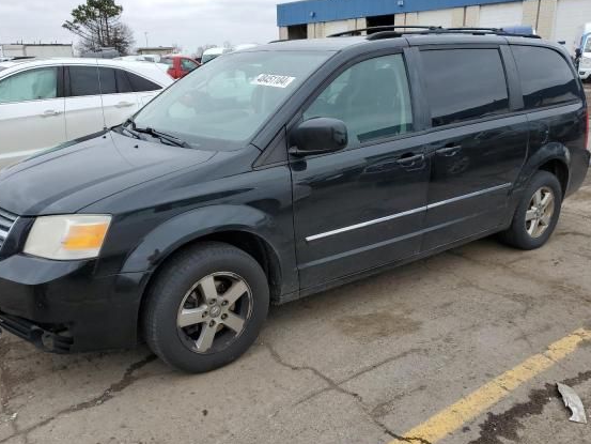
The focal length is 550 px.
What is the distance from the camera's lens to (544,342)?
11.0ft

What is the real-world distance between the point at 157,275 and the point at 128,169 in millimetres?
599

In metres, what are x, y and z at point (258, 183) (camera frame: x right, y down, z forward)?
(-0.20, -0.21, 3.00)

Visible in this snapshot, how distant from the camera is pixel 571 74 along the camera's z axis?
4890mm

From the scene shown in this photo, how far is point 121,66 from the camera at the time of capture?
7.42m

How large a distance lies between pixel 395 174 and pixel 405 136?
278 mm

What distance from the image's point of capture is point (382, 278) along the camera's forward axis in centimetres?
434

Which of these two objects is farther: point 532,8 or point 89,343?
point 532,8

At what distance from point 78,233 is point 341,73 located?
180 cm

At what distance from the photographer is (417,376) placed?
3021 millimetres

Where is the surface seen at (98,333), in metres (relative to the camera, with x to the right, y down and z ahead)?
(-0.95, 0.54, 2.68)

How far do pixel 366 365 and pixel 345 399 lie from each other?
36 centimetres

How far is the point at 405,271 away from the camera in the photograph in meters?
4.48

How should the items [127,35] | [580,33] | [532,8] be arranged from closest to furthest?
[580,33] → [532,8] → [127,35]

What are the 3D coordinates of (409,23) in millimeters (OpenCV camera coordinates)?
(8479, -14745, 40966)

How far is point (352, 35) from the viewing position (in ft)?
13.2

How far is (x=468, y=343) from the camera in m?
3.36

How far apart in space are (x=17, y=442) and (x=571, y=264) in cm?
416

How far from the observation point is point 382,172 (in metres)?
3.46

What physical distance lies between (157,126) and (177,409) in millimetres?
1824

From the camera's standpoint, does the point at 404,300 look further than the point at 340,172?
Yes

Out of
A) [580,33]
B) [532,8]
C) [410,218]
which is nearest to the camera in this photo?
[410,218]

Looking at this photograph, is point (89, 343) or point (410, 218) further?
point (410, 218)
